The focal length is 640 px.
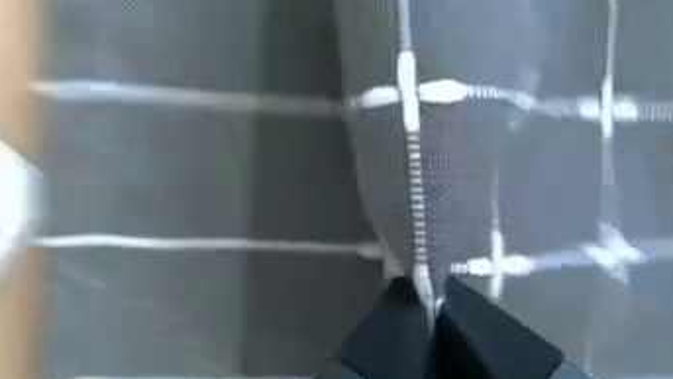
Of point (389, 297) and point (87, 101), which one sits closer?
point (389, 297)

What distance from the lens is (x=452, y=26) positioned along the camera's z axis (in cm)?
13.1

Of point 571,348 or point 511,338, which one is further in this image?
point 571,348

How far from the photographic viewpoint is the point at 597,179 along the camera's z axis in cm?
14.8

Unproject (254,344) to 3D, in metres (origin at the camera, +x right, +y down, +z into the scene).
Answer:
(-0.018, 0.035, 0.143)

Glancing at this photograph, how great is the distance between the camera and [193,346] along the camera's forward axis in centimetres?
14.2

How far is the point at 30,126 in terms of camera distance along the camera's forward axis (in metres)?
0.13

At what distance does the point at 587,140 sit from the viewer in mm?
147

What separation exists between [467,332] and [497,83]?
0.239ft

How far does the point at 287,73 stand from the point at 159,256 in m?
0.05

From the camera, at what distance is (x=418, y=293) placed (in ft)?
0.31

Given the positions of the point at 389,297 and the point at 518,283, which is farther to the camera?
the point at 518,283

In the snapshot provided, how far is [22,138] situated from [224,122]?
0.133 feet

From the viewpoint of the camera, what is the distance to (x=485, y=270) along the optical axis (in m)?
0.14

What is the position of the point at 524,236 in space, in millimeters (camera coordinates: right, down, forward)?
(43, 11, 143)

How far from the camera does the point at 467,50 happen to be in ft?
0.44

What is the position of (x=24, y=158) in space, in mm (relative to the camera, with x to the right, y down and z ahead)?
(-63, -6, 130)

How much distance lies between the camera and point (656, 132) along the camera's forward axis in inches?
5.87

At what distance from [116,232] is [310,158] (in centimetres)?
4.4

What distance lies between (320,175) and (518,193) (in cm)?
4.5

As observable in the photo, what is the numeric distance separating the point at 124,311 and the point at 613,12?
0.13 metres
